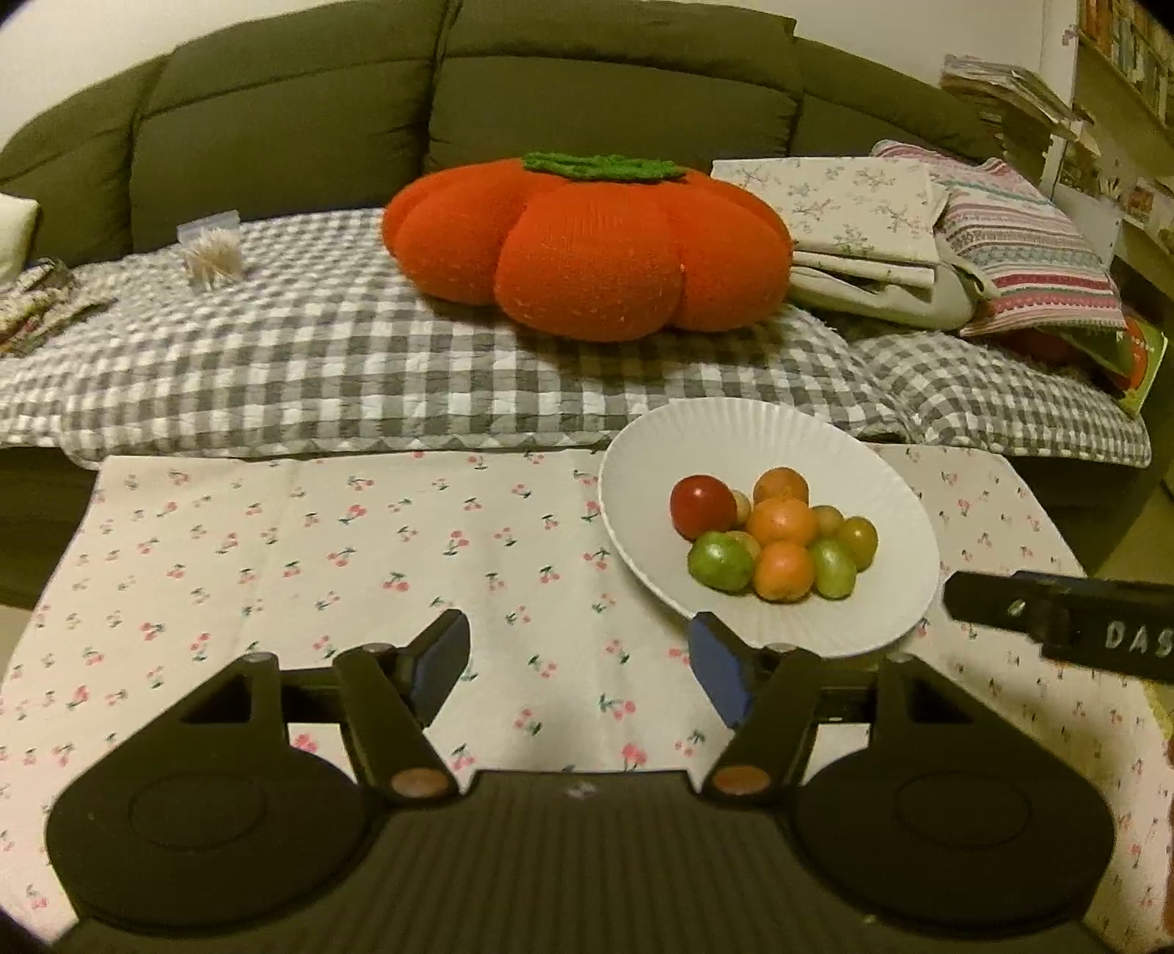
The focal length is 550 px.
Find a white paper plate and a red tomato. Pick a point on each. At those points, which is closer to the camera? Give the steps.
White paper plate: at (731, 439), depth ≈ 36.9 cm
Red tomato: at (703, 505), depth ≈ 29.0 cm
Compare the depths: 29.0 < 36.9
Closer: red tomato
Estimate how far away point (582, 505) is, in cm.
33.9
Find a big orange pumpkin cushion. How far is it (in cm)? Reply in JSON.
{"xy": [601, 246], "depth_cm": 33.3}
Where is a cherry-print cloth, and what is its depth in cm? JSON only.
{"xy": [193, 564], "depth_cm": 27.7}
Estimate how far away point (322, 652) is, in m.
0.249
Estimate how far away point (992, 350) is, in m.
0.515
